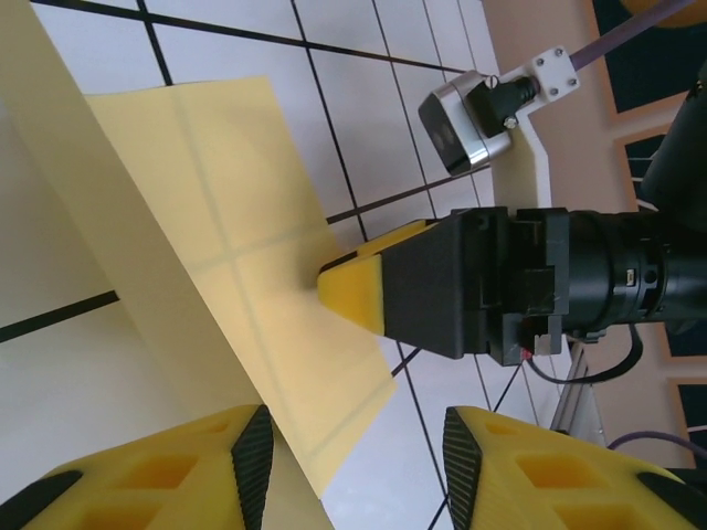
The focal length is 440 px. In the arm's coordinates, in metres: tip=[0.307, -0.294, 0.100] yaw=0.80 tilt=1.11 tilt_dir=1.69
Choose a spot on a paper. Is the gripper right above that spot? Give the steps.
Paper: pixel (188, 193)
Where the gripper would land: (144, 418)
Error right in the picture ~ 0.003 m
Error up in the picture ~ 0.086 m
Picture right, in the arm's axes = (cos(yaw), sin(yaw)) = (cos(0.80), sin(0.80)) = (0.697, 0.717)
Picture up, in the arm's axes = (-sin(yaw), cos(yaw)) = (-0.717, 0.697)
Move = error right * picture right + error up * picture up = 0.003 * (0.697, 0.717) + 0.086 * (-0.717, 0.697) = (-0.060, 0.062) m
Goal = tip + move = (0.307, -0.294) + (-0.060, 0.062) = (0.247, -0.232) m
Distance to move = sqrt((-0.060)**2 + 0.062**2) = 0.086 m
Lined up (within 0.02 m)? 0.086 >= 0.02, so no
